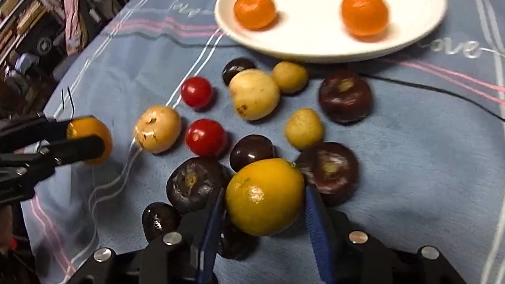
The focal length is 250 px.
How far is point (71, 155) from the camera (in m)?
0.13
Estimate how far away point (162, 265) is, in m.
0.06
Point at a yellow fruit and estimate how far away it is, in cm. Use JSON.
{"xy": [265, 197], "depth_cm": 10.6}
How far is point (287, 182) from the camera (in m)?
0.11
